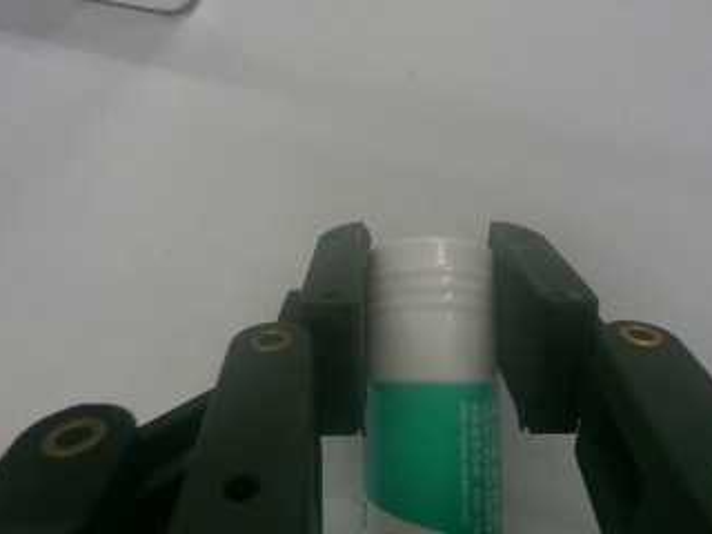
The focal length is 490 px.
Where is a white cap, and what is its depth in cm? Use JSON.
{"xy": [430, 294], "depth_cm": 9.0}
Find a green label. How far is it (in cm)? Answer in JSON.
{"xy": [430, 443], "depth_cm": 8.4}
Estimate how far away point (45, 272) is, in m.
0.13
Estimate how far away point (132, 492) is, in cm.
5.7
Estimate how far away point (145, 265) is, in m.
0.13
